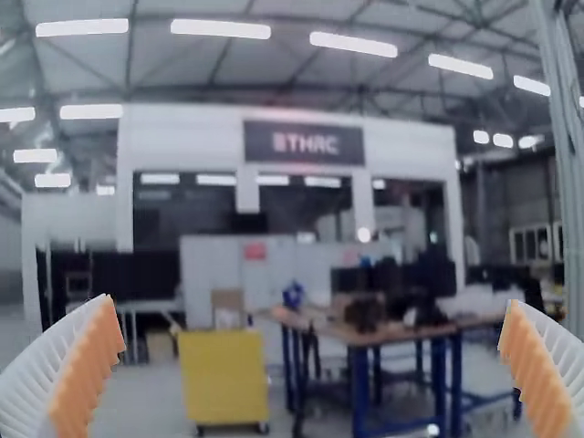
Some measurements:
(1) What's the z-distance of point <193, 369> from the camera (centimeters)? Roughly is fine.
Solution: 312 centimeters or so.
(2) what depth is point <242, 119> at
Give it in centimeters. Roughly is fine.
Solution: Point <242, 119> sits about 543 centimeters away.
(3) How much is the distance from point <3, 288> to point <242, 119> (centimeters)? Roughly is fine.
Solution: Close to 378 centimeters.
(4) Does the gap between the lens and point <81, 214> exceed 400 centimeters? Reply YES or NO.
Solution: YES
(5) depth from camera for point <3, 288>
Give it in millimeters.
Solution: 5233 millimeters or so.
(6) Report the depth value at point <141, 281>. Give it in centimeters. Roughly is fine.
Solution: It's about 526 centimeters away.
